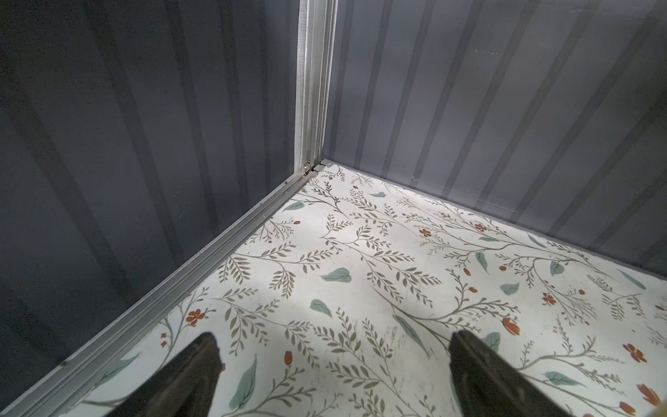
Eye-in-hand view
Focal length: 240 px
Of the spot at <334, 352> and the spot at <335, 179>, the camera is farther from the spot at <335, 179>.
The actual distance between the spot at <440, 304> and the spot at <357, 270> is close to 0.09 m.
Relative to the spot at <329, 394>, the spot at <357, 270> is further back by 0.09 m.
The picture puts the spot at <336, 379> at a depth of 0.18 m.
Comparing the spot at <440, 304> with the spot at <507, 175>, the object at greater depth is the spot at <507, 175>.
